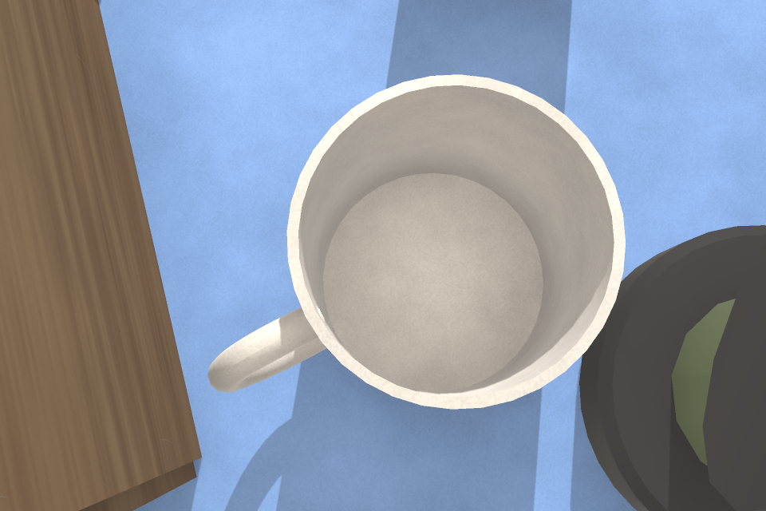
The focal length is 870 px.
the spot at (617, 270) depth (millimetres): 226
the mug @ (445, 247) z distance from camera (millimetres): 327
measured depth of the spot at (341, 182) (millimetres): 277
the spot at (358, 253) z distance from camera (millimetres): 327
